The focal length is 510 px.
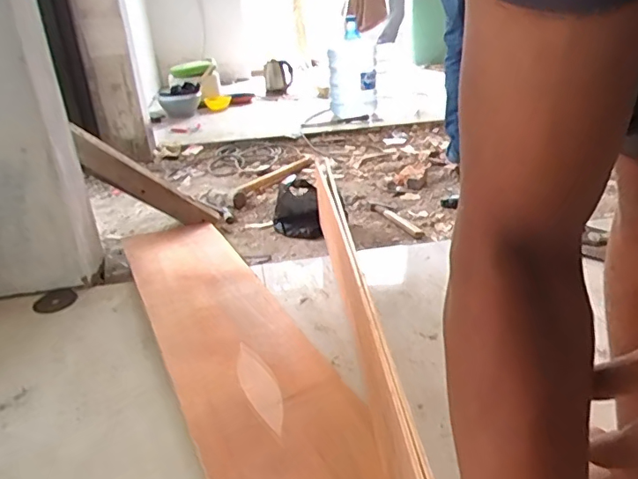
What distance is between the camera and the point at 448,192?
1.614m

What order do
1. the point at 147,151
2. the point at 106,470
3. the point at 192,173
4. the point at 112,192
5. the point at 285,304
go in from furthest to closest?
1. the point at 147,151
2. the point at 192,173
3. the point at 112,192
4. the point at 285,304
5. the point at 106,470

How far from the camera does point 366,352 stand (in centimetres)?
87.7

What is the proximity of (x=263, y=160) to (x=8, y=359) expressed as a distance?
1392mm

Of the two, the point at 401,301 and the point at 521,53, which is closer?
the point at 521,53

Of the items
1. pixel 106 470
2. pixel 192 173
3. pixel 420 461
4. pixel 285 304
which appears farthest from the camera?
pixel 192 173

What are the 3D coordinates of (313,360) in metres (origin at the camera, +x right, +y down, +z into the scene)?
(-0.010, 0.212, 0.886)

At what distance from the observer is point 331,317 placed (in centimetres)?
99.6

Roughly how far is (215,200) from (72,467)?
3.542ft

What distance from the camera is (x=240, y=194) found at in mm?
1737

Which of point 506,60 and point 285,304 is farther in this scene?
point 285,304

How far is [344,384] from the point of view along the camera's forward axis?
0.824m

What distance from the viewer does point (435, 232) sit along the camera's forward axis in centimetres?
138.4

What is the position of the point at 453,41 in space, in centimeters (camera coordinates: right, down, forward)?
(50.1, -73.8, 189.1)

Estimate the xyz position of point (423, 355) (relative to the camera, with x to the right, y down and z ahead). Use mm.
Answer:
(180, 200, 873)

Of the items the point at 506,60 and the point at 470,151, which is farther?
the point at 470,151

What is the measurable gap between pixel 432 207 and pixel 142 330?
942 mm

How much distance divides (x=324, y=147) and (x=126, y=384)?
1.579 meters

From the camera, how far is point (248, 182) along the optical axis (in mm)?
1834

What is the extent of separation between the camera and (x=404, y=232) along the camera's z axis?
54.12 inches

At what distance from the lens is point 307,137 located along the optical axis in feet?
7.853

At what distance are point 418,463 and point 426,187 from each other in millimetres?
1326

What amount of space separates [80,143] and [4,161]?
243mm
